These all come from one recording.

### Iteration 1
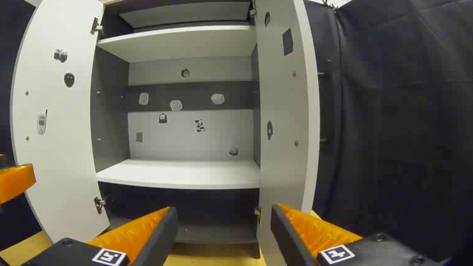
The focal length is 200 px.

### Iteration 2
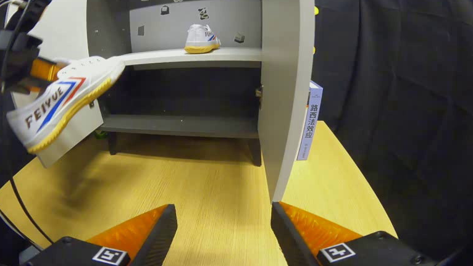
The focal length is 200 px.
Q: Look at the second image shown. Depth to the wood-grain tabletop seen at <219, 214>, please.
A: 39.8 cm
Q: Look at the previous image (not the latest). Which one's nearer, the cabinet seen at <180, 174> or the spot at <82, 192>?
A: the spot at <82, 192>
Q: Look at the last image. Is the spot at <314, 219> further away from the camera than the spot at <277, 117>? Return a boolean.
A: false
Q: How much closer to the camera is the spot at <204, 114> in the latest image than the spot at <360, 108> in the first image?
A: 32.4 cm
